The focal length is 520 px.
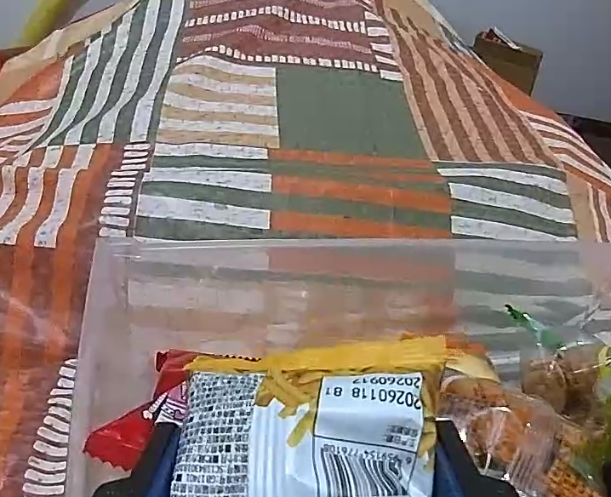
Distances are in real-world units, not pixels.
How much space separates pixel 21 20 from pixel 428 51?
1.24 meters

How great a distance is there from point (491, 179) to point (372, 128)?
0.10 metres

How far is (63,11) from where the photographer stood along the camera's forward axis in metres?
1.22

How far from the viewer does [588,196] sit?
0.41m

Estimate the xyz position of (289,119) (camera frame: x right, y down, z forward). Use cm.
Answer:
(-1.2, -9.7, 38.3)

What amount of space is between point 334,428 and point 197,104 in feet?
1.05

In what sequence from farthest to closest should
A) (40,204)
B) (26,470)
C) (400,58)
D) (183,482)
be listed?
1. (400,58)
2. (40,204)
3. (26,470)
4. (183,482)

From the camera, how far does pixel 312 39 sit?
1.482 feet

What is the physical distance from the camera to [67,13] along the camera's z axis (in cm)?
122.6

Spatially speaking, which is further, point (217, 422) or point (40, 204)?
point (40, 204)

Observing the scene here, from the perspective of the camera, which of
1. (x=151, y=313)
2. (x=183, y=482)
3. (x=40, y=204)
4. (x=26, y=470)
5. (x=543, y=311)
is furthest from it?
(x=40, y=204)

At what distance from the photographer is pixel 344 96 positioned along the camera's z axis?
1.353ft

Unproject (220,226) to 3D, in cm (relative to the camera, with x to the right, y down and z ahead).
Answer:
(-4.8, -1.3, 29.2)

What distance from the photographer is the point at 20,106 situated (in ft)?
1.31

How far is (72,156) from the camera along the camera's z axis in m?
0.32

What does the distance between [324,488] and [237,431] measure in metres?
0.02

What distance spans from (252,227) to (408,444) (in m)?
0.21

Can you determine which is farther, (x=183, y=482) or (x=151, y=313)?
(x=151, y=313)

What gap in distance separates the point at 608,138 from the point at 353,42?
2.09 metres

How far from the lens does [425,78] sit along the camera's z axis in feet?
1.49

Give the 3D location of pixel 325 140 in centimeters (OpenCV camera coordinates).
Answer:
(1.4, -7.8, 37.4)

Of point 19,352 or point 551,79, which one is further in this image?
point 551,79

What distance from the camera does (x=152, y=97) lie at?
0.36m
